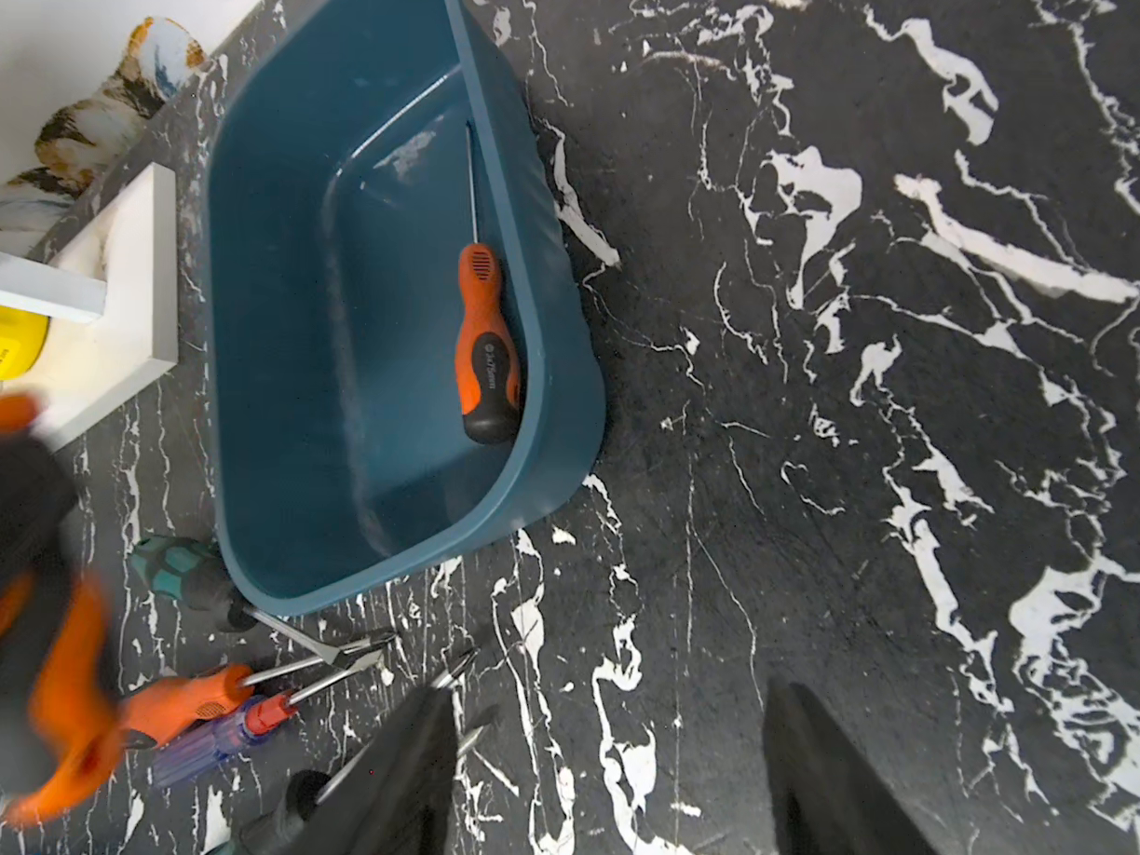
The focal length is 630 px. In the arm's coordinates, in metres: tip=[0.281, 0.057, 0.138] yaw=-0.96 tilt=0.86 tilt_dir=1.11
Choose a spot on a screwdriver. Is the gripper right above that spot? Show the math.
Screwdriver: at (491, 392)
Going straight down, the gripper lands at: (804, 627)
Offset right in the image ≈ -0.114 m
Offset up in the image ≈ 0.078 m
Image right, in the arm's axes = (cos(yaw), sin(yaw)) = (cos(-0.96), sin(-0.96)) = (0.574, -0.819)
Image up, in the arm's axes = (-sin(yaw), cos(yaw)) = (0.819, 0.574)
Move = offset right · image right + offset up · image up = -0.114 · (0.574, -0.819) + 0.078 · (0.819, 0.574) = (-0.002, 0.138) m
New position = tip + move = (0.281, 0.057) + (-0.002, 0.138) = (0.279, 0.195) m
Distance to move = √((-0.002)² + 0.138²) = 0.138 m
Lined up (within 0.02 m)? 0.138 ≥ 0.02, so no
